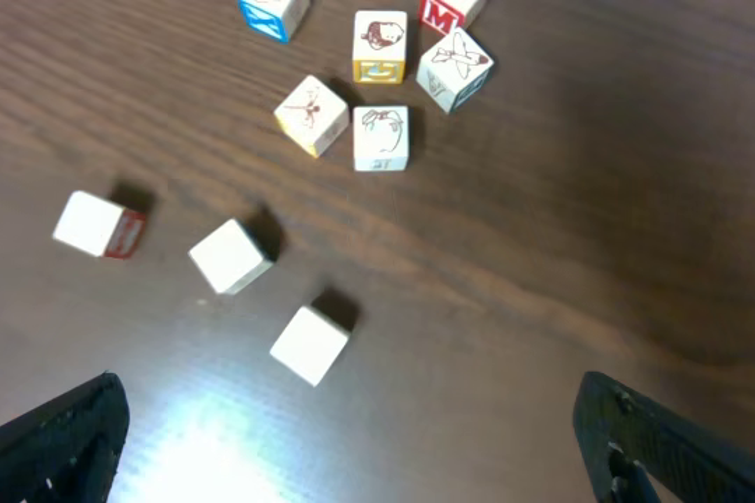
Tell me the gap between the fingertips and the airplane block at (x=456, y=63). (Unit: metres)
0.221
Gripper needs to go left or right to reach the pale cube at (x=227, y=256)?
left
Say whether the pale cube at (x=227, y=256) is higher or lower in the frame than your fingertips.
higher
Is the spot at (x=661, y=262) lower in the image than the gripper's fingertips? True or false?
false
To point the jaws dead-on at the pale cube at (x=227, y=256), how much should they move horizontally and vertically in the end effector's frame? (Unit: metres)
0.064 to the left, then 0.035 down
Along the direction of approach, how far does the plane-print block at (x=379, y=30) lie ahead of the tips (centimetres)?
21.6
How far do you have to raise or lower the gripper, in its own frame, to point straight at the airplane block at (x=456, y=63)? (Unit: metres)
0.061 up
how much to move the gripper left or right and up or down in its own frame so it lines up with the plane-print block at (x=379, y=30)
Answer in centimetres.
2.0 to the right, then 7.8 up
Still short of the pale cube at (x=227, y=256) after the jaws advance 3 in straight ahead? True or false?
true
